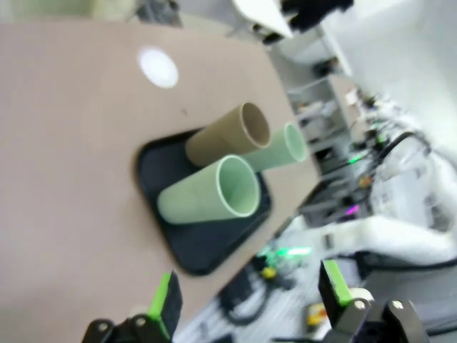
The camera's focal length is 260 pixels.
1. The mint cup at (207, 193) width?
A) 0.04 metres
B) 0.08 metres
B)
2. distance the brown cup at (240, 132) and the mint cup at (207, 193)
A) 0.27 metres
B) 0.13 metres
B)
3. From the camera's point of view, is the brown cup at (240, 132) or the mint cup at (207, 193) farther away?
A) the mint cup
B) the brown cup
B)
